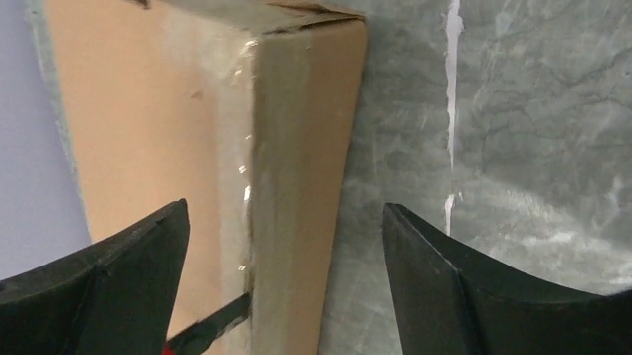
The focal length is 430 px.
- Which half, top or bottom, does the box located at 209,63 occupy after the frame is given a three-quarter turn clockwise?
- bottom
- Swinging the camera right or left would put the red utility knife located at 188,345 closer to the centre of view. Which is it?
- left
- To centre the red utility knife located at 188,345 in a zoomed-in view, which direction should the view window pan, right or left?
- left
